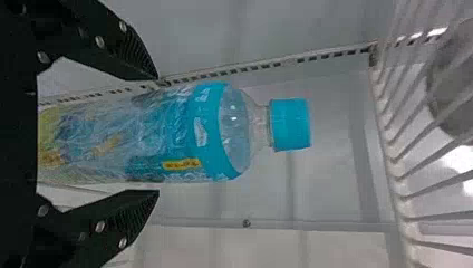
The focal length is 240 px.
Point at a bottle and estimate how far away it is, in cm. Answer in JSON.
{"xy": [181, 134], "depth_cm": 13.0}
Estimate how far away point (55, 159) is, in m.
0.163
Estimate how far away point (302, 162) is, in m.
0.286
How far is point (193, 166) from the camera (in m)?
0.135
